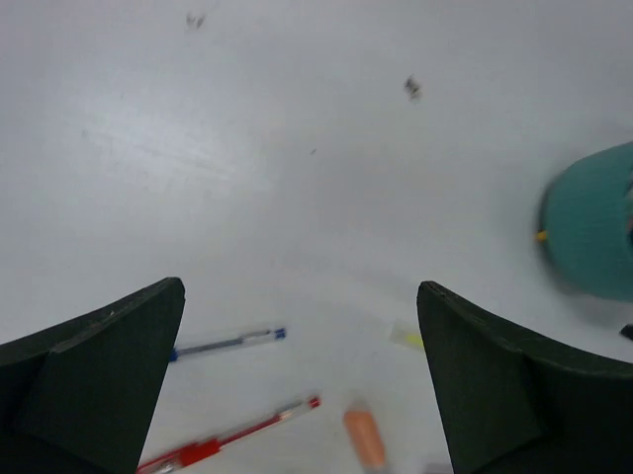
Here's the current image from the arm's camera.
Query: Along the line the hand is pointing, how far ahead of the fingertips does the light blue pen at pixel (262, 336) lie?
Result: 5.7 cm
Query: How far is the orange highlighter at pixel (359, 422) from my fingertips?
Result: 21.2 cm
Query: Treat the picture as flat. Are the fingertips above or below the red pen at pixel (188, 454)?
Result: above
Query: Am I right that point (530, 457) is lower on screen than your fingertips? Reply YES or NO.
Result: YES
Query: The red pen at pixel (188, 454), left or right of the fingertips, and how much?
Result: left: 8.7 cm
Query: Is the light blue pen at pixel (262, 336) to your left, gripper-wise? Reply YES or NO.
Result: YES
